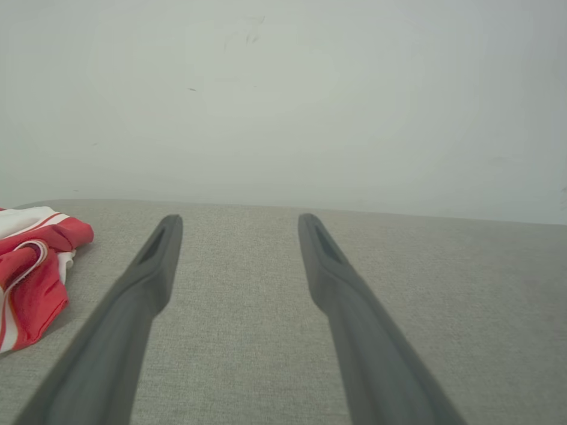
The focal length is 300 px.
(1) Point (499, 165) is it farther from camera than point (211, 254)?
Solution: Yes.
(2) What is the depth value of point (274, 58) in metres? Digits only.
Solution: 0.526
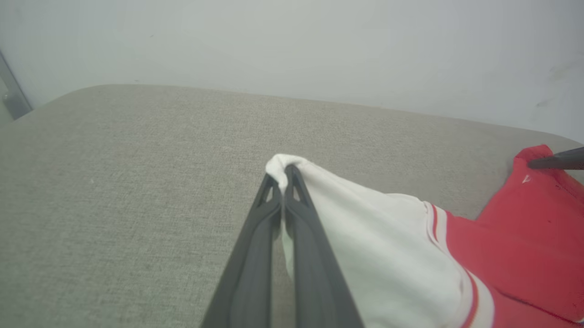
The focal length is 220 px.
(3) The pale wall at (292, 46) is it farther from camera than point (251, 114)?
Solution: Yes.
(4) What is the depth value of point (59, 152) in metres? Digits only.
Solution: 0.224
